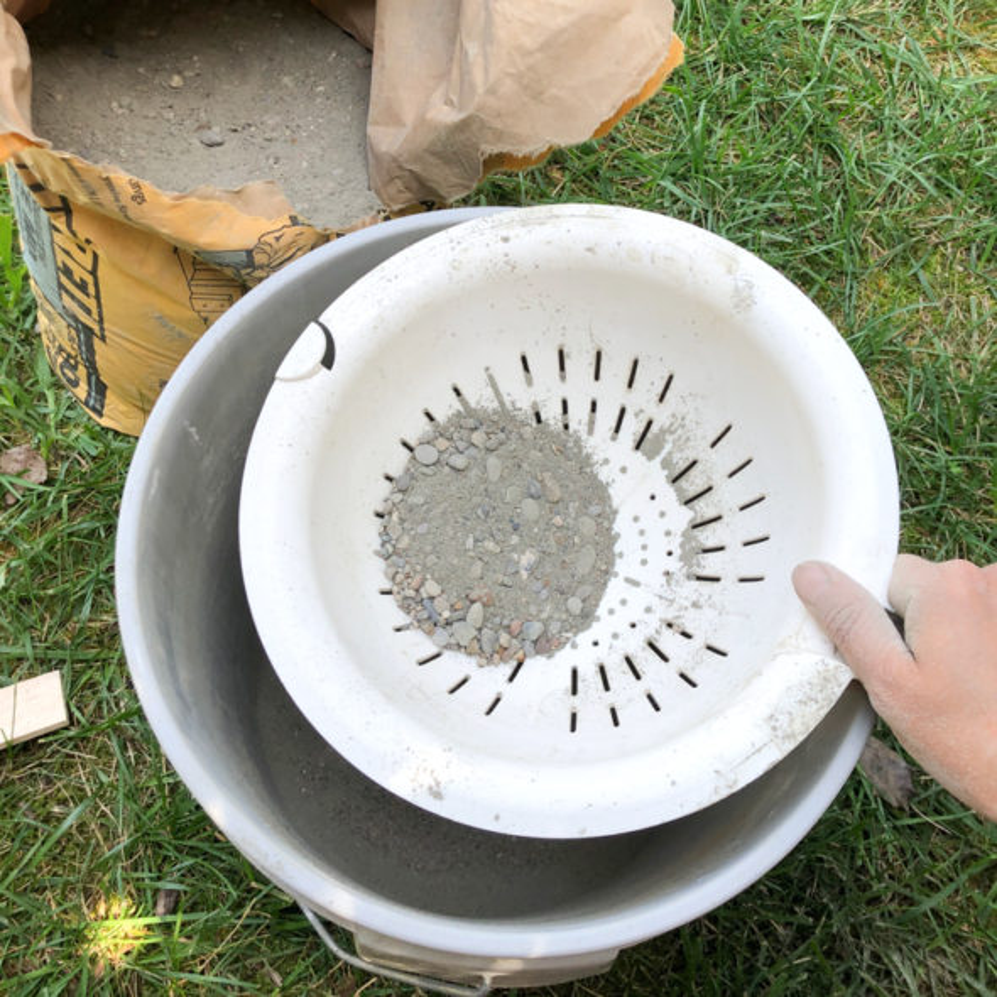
Operator: Let me know whether the white plastic colander exceeds 10 cm in width.
A: Yes
B: No
Robot: A
Operator: Checking: how far is the white plastic colander from my camera right now?
A: 67.5 cm
B: 122.9 cm
C: 223.8 cm
Robot: A
Operator: Can you estimate how far the white plastic colander seen at x=676, y=473 is from the dry leaf seen at x=888, y=773?
A: 18.8 cm
B: 12.7 cm
C: 40.9 cm
D: 27.7 cm
Robot: A
